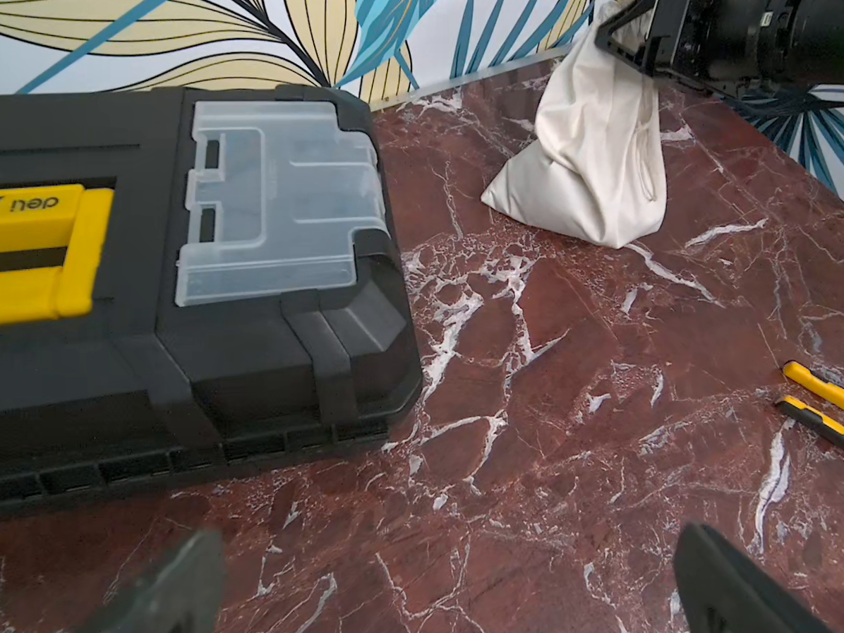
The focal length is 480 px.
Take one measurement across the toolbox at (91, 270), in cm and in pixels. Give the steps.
Real size: about 20.6 cm
Opposite edges: (87, 94), (97, 496)
Size in pixels = sqrt((97 - 87)^2 + (496 - 94)^2) = 402 px
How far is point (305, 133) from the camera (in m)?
0.277
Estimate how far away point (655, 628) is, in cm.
32.9
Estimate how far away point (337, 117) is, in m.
0.294
